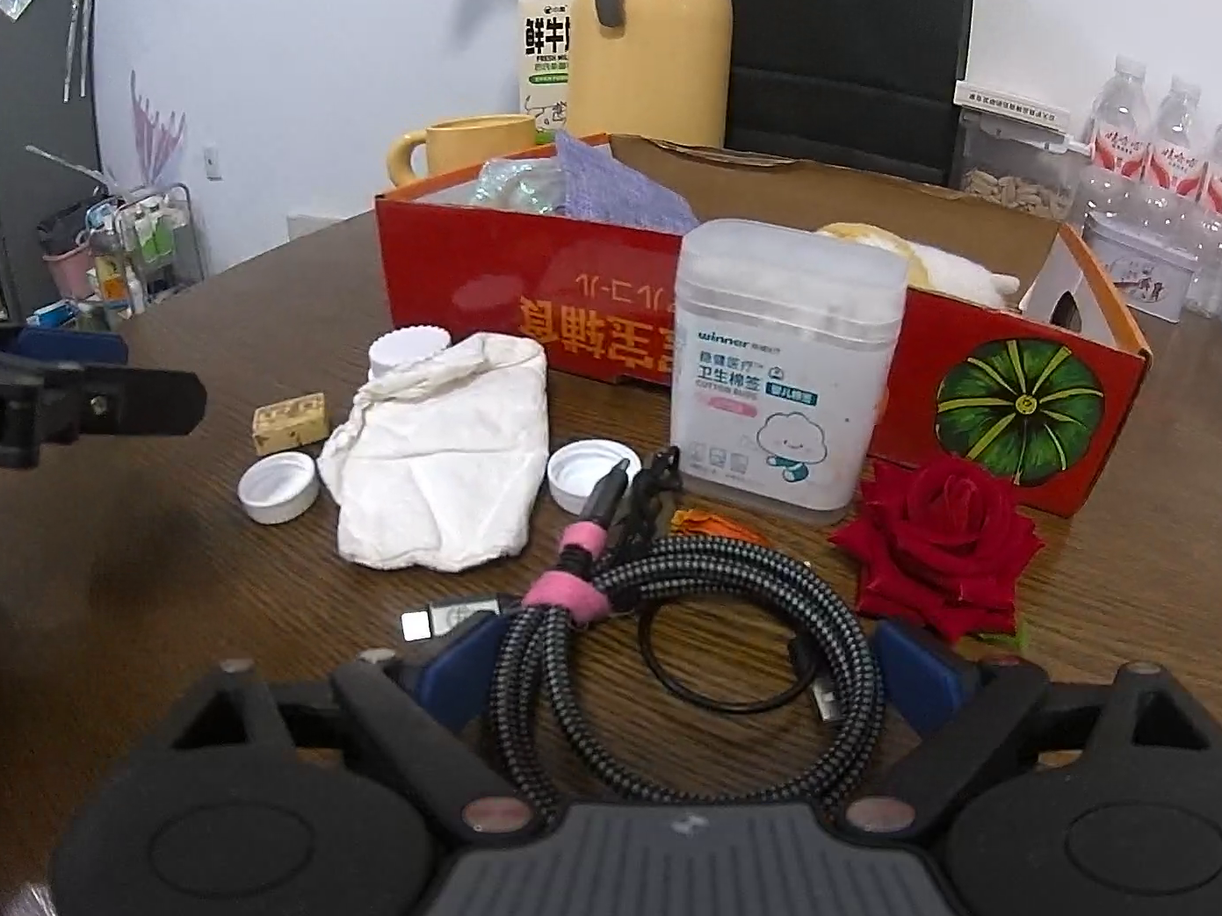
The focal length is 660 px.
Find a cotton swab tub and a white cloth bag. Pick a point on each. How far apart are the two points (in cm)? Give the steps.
Cotton swab tub: pixel (782, 363), depth ~ 17.7 cm
White cloth bag: pixel (437, 458), depth ~ 19.9 cm
Offset in the image plane ~ 11.0 cm
Depth offset = 19.9 - 17.7 = 2.2 cm
Total distance = sqrt(offset in the image plane**2 + depth offset**2) = sqrt(11.0**2 + 2.2**2) = 11.2 cm
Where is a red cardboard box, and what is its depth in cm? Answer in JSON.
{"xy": [531, 308], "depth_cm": 25.9}
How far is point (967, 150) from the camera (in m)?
0.480
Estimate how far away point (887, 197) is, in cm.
38.1
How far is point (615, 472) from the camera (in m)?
0.188
